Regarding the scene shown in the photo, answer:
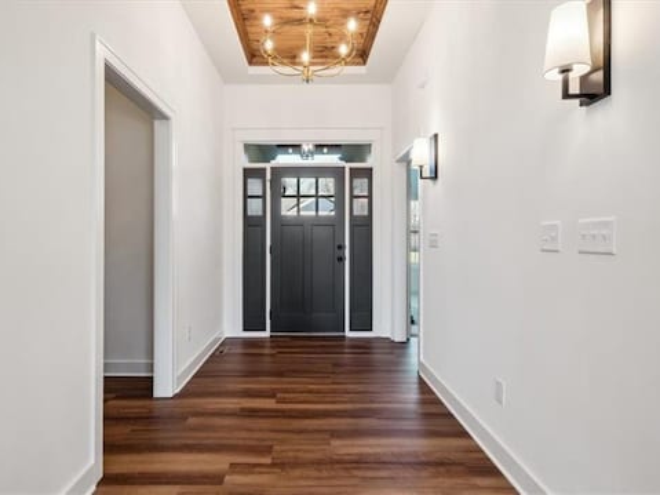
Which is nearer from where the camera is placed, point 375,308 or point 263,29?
point 263,29

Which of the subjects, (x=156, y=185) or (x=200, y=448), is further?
(x=156, y=185)

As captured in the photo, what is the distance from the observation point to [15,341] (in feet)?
4.97

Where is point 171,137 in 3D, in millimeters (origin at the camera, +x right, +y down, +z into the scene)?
(-1121, -779, 3301)

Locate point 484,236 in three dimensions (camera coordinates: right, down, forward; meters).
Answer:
(0.83, -0.06, 2.52)

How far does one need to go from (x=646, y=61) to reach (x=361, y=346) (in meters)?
3.92

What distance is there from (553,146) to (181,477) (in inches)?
84.6

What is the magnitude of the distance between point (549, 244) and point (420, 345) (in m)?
2.25

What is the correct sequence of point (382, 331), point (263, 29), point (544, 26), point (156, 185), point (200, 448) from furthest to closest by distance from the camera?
point (382, 331) → point (263, 29) → point (156, 185) → point (200, 448) → point (544, 26)

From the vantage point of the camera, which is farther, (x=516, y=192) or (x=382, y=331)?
(x=382, y=331)

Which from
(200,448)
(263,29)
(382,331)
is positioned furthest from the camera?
(382,331)

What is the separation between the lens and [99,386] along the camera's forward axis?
7.00 feet

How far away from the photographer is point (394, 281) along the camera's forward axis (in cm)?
513

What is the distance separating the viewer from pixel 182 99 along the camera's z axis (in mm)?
3578

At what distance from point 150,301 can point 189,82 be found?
1803mm

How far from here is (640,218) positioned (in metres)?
1.32

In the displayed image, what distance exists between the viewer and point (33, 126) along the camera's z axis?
5.27 ft

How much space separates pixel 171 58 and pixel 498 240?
8.28ft

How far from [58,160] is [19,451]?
3.39 feet

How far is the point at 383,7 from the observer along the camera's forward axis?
3.57 m

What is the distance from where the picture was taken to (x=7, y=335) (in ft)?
4.83

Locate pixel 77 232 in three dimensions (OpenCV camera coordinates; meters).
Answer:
(-1.03, -0.06, 1.90)

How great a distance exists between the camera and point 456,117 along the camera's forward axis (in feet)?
9.82
